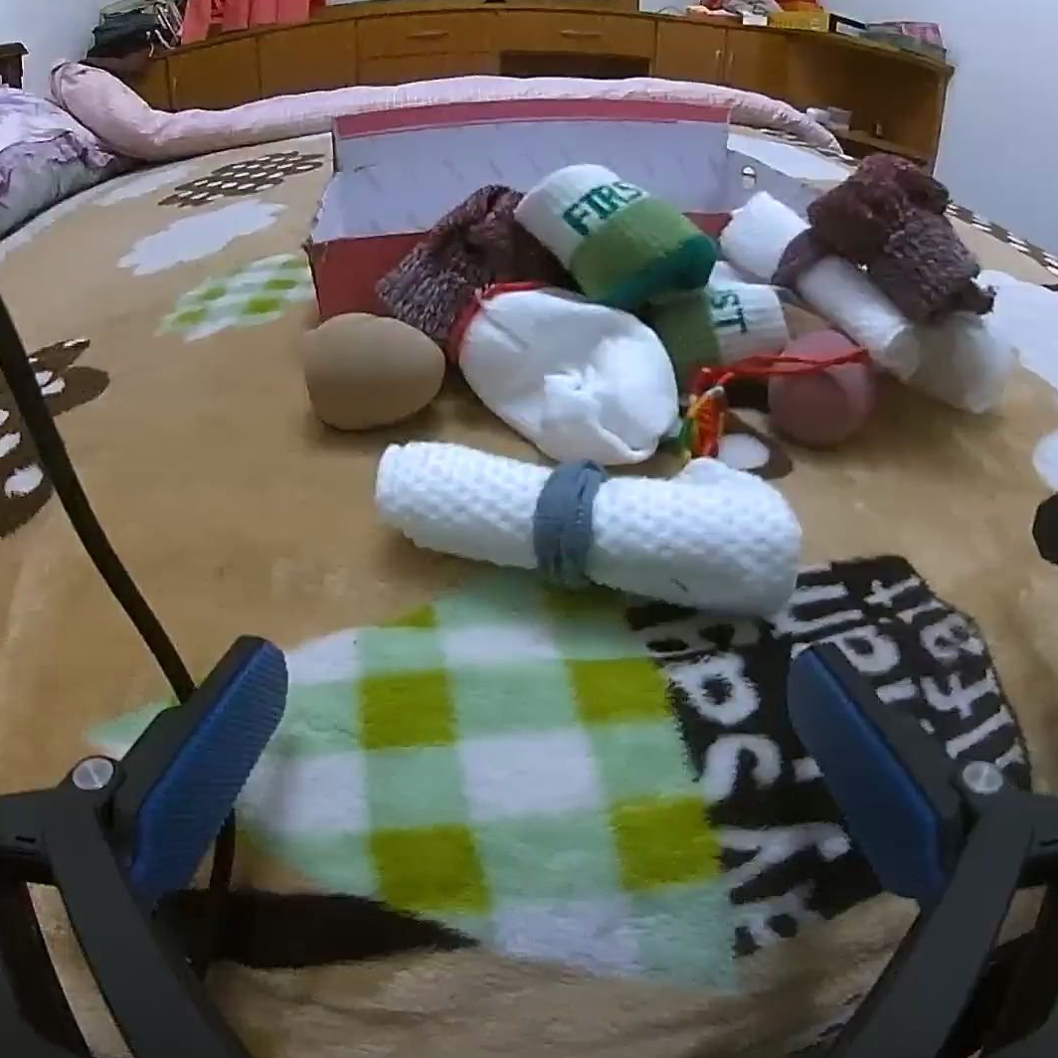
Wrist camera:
<question>If you sort the pink ball at (818, 388) and the tan ball at (371, 371) by negative x ascending, which is at index 0, the pink ball at (818, 388) or the tan ball at (371, 371)?</question>
<answer>The pink ball.</answer>
<question>To help a person at the camera spot the tan ball at (371, 371), should I tell them it's right or left of the pink ball at (818, 388)?</question>
<answer>Left.</answer>
